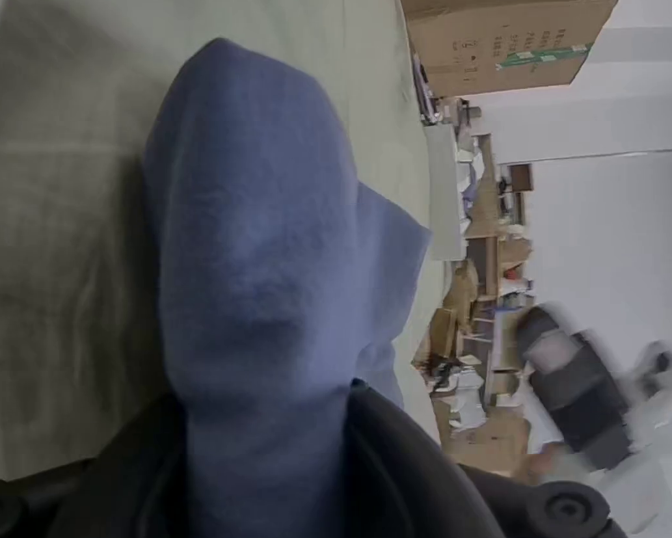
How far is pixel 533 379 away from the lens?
193 millimetres

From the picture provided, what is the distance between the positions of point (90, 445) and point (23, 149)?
0.232ft

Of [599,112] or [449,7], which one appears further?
[599,112]

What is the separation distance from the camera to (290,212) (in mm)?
74

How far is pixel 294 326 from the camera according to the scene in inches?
2.89

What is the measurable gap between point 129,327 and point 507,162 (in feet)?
10.090

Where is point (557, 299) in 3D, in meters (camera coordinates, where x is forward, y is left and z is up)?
(2.691, -1.783, -0.304)

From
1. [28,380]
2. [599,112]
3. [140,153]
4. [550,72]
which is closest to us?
[28,380]

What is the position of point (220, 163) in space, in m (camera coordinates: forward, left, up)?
(0.066, 0.022, 0.020)

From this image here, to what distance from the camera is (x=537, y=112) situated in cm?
254.5

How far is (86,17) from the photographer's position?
0.060 m

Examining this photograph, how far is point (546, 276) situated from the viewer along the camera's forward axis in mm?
2707

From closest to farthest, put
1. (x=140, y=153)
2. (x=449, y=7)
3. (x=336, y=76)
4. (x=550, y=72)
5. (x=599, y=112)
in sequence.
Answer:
(x=140, y=153), (x=336, y=76), (x=449, y=7), (x=550, y=72), (x=599, y=112)

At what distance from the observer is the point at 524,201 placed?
2.694m

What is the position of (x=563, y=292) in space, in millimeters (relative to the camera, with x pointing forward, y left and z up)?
(2673, -1829, -251)

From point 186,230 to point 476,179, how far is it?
1247 millimetres

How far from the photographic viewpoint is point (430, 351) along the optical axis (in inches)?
56.90

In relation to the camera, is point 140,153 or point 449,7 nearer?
point 140,153

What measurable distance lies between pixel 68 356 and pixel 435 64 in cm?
99.9

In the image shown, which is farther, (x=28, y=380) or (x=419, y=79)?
(x=419, y=79)

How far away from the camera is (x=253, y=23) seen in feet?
0.423

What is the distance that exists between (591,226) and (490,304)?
1.193 m

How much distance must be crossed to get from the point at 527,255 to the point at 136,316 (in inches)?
107.44
